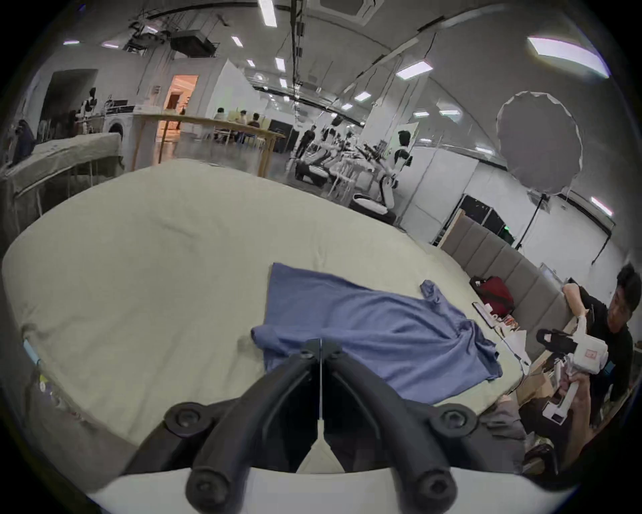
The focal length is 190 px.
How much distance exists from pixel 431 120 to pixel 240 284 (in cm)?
981.4

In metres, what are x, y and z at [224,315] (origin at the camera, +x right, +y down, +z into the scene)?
(-0.142, 0.085, 0.249)

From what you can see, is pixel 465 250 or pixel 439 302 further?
pixel 465 250

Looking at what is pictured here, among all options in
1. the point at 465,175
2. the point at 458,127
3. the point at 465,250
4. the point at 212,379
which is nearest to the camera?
the point at 212,379

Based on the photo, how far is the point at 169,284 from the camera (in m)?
0.240

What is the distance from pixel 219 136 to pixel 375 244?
670.6 cm

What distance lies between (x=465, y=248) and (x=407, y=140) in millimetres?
1974

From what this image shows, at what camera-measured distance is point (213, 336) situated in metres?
0.215

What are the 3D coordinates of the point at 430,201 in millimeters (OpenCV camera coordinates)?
(1906, -972, 2867)

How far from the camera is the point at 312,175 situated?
357.2 cm

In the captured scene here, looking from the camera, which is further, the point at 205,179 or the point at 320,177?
the point at 320,177

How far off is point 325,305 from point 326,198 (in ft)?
10.299

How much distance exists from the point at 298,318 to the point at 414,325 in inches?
10.68

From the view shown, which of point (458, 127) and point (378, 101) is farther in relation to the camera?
point (458, 127)

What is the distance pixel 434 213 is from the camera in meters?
2.777

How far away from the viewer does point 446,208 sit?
254.3cm

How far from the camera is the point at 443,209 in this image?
2.598 meters

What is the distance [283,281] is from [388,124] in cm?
645.9

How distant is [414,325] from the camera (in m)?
0.383

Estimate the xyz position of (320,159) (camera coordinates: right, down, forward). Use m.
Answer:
(-0.015, -2.035, 3.616)

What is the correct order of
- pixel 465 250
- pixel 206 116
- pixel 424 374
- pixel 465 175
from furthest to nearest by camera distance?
pixel 206 116 → pixel 465 175 → pixel 465 250 → pixel 424 374

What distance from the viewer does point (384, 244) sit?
2.723 ft

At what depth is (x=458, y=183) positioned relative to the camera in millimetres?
2349
